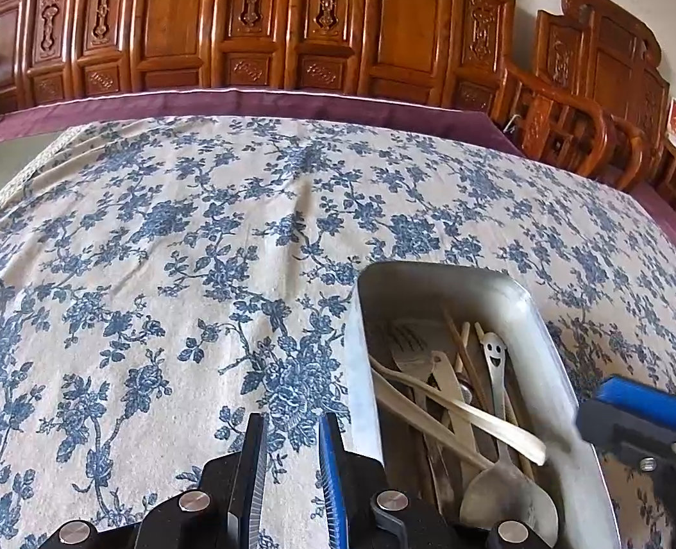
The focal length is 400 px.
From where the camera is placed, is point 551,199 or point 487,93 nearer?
point 551,199

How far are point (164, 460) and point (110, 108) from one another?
3.486 feet

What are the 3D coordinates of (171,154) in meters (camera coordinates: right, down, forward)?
(-0.198, -0.152, 0.438)

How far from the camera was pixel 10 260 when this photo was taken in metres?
0.270

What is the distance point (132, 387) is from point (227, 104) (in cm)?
88.8

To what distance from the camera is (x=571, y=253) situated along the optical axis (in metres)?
0.408

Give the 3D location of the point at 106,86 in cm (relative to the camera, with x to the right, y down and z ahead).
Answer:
(-71.7, -64.1, 101.5)

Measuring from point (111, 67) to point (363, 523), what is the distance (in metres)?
1.371

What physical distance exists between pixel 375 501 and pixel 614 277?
0.456 metres

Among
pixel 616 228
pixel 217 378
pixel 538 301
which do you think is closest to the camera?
pixel 217 378

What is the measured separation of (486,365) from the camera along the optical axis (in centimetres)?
25.6

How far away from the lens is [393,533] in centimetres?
6.8

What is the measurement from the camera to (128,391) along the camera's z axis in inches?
8.04

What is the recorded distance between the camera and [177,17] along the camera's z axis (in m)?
0.951

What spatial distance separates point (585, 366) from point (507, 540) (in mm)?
279

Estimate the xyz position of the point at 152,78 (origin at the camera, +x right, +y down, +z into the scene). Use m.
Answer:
(-0.550, -0.637, 1.032)

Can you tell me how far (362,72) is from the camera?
1088mm

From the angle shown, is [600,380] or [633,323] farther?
[633,323]

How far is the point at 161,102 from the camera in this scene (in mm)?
926

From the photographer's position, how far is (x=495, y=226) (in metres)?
0.412

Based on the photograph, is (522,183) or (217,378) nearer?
(217,378)

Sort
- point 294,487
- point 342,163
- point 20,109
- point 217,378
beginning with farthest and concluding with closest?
point 20,109 → point 342,163 → point 217,378 → point 294,487

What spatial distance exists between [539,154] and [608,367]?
814 mm
